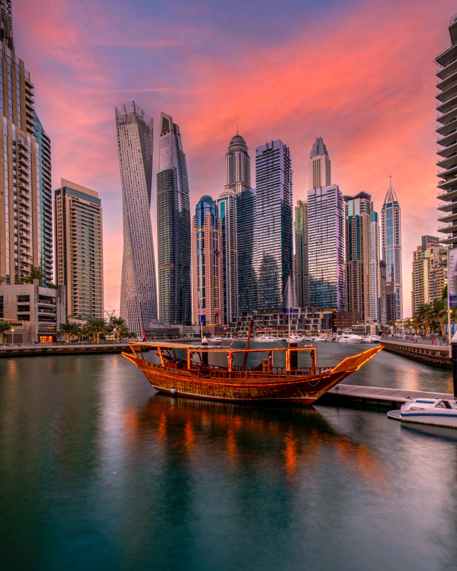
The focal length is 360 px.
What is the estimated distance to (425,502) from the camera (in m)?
16.1

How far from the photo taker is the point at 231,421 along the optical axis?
2895 centimetres

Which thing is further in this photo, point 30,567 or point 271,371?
point 271,371

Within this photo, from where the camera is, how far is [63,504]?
16.6m

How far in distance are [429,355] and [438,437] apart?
4825cm

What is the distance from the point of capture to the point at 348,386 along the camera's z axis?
35.9 metres

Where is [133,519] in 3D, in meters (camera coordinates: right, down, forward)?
(-4.01, 9.89, 15.22)

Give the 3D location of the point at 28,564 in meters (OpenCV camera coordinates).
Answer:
(-6.96, 9.69, 12.52)

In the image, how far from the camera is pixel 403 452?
21469 millimetres

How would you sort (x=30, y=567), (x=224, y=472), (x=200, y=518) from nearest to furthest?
(x=30, y=567), (x=200, y=518), (x=224, y=472)

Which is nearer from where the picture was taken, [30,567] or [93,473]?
[30,567]

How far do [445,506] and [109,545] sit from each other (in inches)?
557

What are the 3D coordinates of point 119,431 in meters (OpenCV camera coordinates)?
(-8.46, 11.38, 28.05)

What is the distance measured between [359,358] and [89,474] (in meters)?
22.1

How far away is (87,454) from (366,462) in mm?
17048

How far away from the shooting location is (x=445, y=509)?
15500mm

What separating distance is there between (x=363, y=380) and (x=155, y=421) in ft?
108

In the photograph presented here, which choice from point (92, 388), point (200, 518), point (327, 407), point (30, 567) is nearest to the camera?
point (30, 567)

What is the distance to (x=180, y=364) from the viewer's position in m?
40.0

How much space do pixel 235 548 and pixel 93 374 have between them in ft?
177

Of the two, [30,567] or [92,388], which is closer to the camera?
[30,567]

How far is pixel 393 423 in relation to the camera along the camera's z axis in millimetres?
26906

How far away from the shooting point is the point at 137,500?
1680 cm
